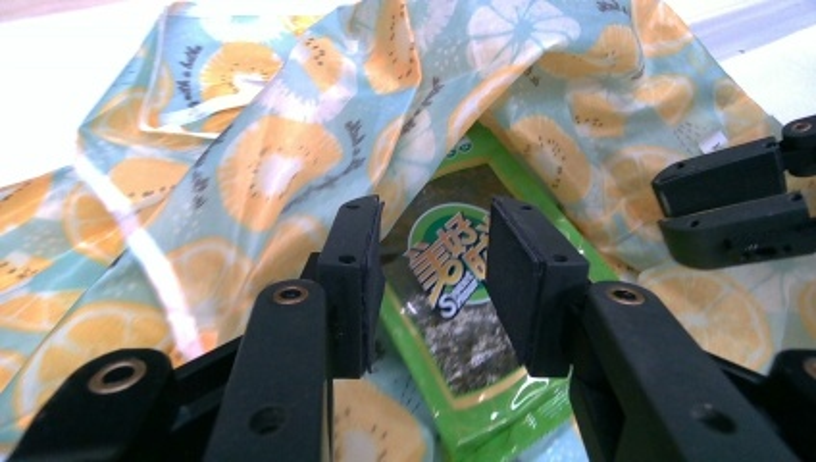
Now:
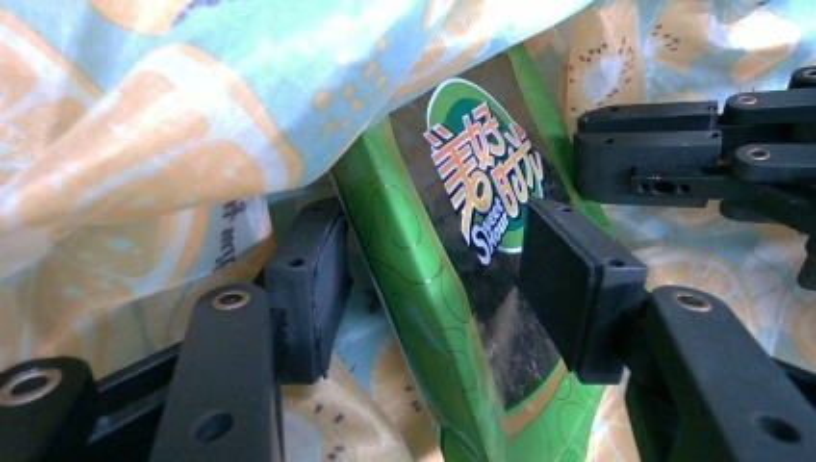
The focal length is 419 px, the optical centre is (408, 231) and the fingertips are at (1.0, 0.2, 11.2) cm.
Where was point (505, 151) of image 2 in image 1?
[476, 238]
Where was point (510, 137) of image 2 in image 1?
[483, 227]
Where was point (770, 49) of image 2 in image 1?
[671, 96]
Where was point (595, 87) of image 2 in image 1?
[547, 169]
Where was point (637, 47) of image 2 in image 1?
[562, 136]
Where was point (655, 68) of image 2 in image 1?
[595, 141]
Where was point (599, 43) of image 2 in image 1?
[525, 145]
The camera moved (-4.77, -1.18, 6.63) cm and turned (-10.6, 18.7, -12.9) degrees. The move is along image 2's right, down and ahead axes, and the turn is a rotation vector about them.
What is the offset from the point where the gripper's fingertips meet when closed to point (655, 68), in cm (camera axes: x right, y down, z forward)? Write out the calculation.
Same point in image 1: (595, 141)
Lens distortion: small
With the camera's turn undone = (595, 141) rotated by (10.6, -18.7, 12.9) degrees = (476, 97)
Parallax in x = 476 - 655 = -179 px
Pixels from centre = 476 - 408 = 68 px
Depth = (focal length · move right - pixels from centre · move ahead) / parallax = (419 · (-4.77) - 68 · 6.63) / (-179) = (-1998.63 - 450.84) / (-179) = -2449.47 / (-179) = 13.7 cm
Right of the camera = (x - centre x) · depth / focal length = (655 - 408) · 13.7 / 419 = 8.1 cm
Down from the camera = (y - centre y) · depth / focal length = (68 - 231) · 13.7 / 419 = -5.3 cm
From the fingertips = (right, down, depth) - fingertips = (8.1, -5.3, 13.7) - (1.0, 0.2, 11.2) = (7.1, -5.5, 2.5) cm
Between the fingers? no
